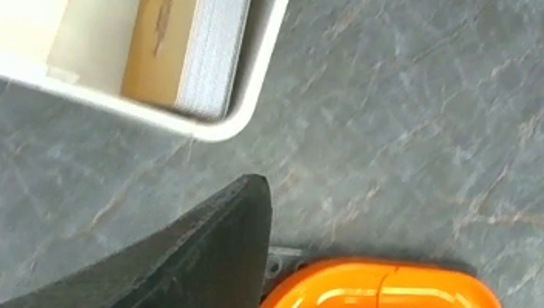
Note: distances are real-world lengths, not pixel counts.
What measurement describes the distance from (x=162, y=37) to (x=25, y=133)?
0.07 meters

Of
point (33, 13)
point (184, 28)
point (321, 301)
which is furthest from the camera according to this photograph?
point (321, 301)

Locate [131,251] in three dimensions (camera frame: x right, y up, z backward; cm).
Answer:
(-2.0, -1.4, -10.7)

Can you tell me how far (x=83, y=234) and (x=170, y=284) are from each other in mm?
219

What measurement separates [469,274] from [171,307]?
0.988 ft

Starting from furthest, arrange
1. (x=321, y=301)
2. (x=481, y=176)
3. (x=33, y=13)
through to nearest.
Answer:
1. (x=481, y=176)
2. (x=321, y=301)
3. (x=33, y=13)

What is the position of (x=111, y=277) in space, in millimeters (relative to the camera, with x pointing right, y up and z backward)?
(-20, -16, -97)

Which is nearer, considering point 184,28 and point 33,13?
point 184,28

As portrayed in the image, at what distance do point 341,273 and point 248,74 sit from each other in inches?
4.22

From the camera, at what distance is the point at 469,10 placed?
35.3 centimetres

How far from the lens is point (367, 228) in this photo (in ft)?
1.13

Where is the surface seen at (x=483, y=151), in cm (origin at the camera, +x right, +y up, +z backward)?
(11.9, 0.1, -36.3)

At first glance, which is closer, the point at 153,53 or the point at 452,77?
the point at 153,53

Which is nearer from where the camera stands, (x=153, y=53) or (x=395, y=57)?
(x=153, y=53)

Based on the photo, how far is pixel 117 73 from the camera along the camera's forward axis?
0.30 metres

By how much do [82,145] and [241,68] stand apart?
81mm

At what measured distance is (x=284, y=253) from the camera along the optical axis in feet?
1.06

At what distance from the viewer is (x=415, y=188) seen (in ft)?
1.16

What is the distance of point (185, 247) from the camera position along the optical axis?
0.11 metres

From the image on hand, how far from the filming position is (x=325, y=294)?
31.1 cm

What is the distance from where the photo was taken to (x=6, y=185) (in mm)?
295

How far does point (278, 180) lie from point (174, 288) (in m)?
0.23

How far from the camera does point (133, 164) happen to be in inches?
12.16
